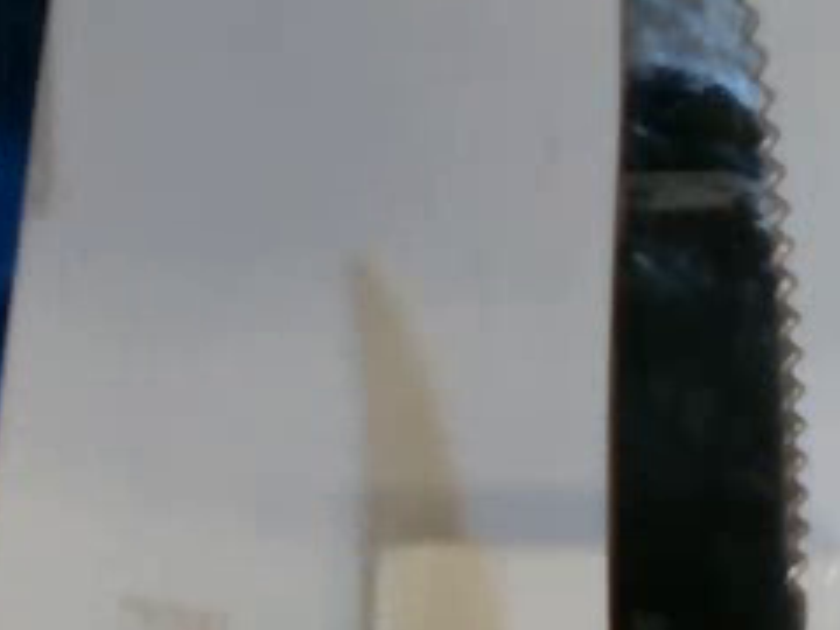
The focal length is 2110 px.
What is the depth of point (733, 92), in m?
0.162
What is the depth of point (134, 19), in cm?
34.8
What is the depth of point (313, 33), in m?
0.343
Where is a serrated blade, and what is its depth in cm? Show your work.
Position in the image: (705, 533)
Endpoints: (610, 367), (792, 367)
Span in pixels = 792 - 610 = 182 px
Actual span ~ 1.3 cm
Distance from the camera = focal length * actual span / span in pixels = 2110 * 1.3 / 182 = 15.1 cm
